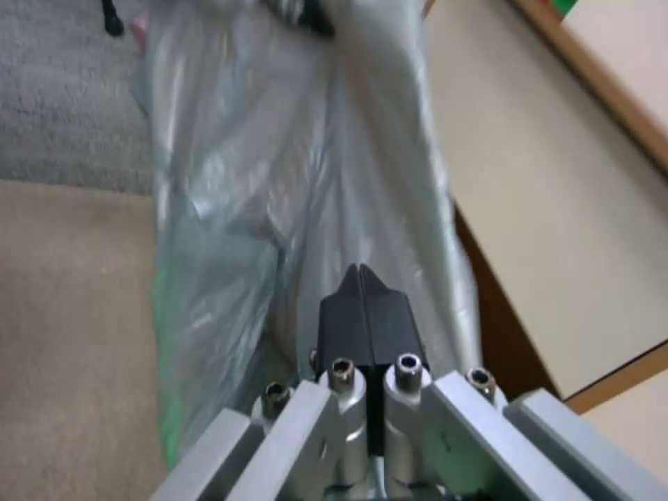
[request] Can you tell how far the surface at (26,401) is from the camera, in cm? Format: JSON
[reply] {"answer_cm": 33.7}
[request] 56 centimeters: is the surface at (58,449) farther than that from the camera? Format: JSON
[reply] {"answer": false}
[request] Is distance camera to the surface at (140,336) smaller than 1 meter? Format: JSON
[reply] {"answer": true}
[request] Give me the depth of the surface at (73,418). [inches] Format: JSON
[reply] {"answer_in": 13.9}
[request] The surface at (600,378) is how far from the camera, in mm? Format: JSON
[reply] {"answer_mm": 320}
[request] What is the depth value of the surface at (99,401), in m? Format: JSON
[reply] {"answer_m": 0.372}
